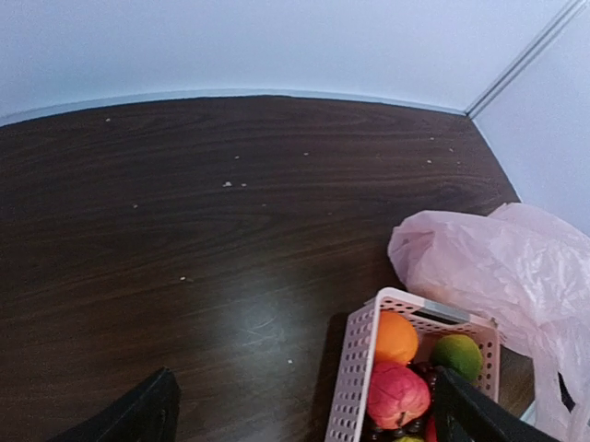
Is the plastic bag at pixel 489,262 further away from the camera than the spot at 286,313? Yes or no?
no
